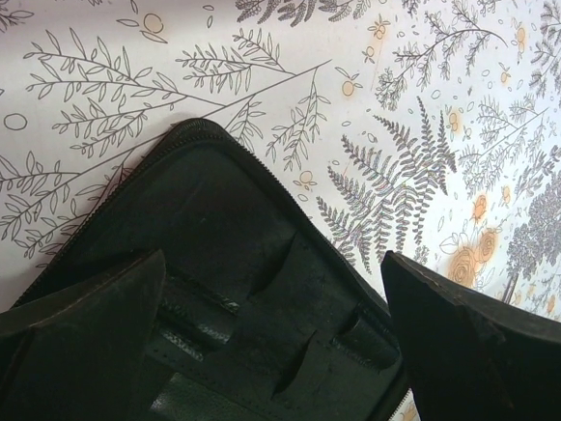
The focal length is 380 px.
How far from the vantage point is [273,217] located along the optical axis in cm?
18.5

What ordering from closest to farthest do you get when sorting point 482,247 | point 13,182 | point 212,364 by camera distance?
point 13,182, point 212,364, point 482,247

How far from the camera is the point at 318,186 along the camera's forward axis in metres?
0.206

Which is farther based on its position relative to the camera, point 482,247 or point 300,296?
point 482,247

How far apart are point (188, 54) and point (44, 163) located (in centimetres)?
7.0

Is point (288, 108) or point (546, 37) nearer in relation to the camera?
point (288, 108)

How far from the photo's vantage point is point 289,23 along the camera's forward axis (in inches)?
7.18

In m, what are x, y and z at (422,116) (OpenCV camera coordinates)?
(0.094, -0.062, 0.250)

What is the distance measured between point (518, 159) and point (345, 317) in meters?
0.237

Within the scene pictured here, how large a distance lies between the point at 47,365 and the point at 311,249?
142mm

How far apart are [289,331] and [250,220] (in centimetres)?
6.6

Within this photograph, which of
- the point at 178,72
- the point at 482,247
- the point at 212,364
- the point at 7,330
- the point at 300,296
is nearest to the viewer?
the point at 7,330

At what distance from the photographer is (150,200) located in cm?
14.8

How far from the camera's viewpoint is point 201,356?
0.170 metres

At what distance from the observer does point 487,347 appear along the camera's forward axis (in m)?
0.078

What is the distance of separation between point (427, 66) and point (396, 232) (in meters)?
0.110

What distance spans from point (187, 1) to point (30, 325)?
135 mm

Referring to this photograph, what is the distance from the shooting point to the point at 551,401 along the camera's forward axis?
2.41 inches

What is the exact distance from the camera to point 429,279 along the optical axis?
11.0 centimetres

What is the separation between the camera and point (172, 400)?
0.165 m

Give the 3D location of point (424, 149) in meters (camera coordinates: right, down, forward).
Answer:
(0.097, -0.041, 0.256)

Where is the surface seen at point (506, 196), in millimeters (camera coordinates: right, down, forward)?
(200, -12, 334)

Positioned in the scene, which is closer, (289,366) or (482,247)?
(289,366)
